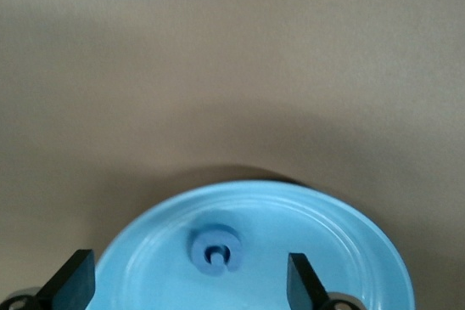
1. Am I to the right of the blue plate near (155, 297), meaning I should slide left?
yes
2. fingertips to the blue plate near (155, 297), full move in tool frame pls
left by 1.1 inches / down by 1.7 inches / forward by 1.8 inches
